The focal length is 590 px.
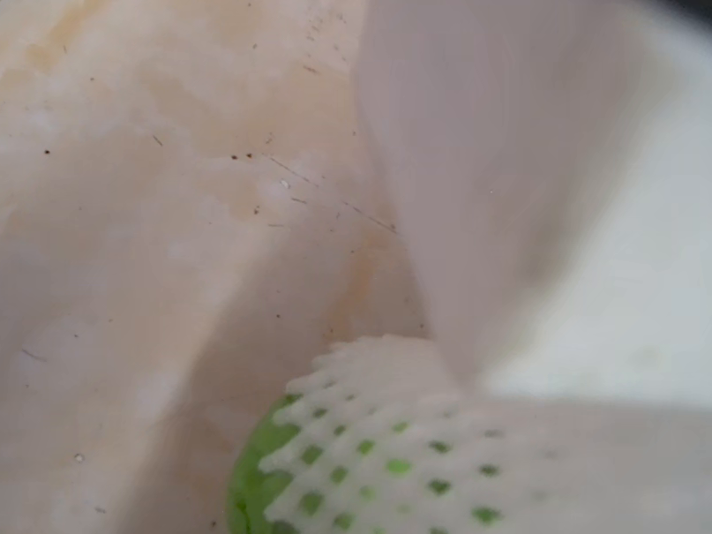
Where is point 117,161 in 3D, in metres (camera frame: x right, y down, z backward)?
(-0.081, -0.033, -0.213)

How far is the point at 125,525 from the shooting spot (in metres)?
0.159

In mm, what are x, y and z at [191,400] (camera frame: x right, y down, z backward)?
(-48, 37, -176)

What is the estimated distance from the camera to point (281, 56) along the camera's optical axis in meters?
0.248

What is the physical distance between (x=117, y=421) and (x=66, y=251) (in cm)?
5.6

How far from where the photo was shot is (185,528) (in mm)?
160

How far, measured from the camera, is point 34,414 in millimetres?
170

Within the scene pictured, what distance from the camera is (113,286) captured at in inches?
7.51

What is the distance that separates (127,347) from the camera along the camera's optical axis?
0.182m

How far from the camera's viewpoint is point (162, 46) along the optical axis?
24.2 centimetres

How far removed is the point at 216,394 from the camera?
0.583 ft

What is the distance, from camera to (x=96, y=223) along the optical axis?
0.659 feet

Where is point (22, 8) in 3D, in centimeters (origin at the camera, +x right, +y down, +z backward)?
(-12.6, -9.1, -24.2)

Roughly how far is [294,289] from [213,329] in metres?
0.028

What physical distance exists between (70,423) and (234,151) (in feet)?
0.334

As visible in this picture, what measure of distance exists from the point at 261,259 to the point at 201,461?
0.064 m

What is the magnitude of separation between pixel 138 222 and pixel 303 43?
0.101 meters
